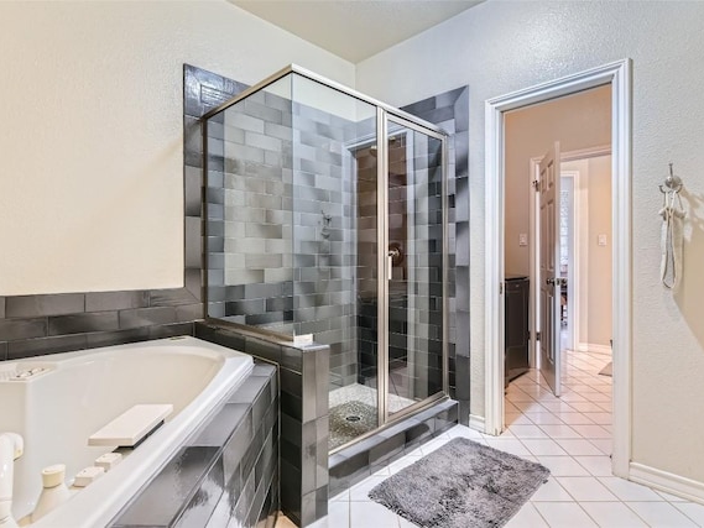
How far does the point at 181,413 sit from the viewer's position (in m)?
1.06

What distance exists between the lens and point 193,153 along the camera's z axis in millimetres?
2126

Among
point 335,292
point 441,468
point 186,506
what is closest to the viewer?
point 186,506

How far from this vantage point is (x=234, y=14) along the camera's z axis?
2.31 metres

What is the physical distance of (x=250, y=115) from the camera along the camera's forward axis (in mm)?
2244

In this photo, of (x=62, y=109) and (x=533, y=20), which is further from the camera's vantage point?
(x=533, y=20)

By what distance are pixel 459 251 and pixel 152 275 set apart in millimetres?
1784

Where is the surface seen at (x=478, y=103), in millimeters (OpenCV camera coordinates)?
(765, -978, 2366)

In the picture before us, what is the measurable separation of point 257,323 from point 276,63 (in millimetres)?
1706

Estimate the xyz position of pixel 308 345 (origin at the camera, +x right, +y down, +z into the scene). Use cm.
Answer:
(-18, 34, 158)

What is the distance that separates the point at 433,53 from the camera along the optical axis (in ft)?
8.45

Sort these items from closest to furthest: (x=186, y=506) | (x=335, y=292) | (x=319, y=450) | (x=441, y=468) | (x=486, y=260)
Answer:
(x=186, y=506)
(x=319, y=450)
(x=441, y=468)
(x=486, y=260)
(x=335, y=292)

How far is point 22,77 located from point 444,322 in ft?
8.19

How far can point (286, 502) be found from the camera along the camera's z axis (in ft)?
5.01

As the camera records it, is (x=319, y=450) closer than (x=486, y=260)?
Yes

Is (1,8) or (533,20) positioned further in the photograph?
(533,20)

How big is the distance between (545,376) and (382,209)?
2.18 m

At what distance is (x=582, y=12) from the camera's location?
6.49ft

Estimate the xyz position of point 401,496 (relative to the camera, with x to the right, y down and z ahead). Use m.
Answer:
(0.21, 1.01, 1.67)

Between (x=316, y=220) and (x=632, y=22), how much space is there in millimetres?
1950

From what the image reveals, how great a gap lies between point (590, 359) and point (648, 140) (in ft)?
9.42

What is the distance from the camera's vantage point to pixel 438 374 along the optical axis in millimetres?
2548

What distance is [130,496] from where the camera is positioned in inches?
29.1
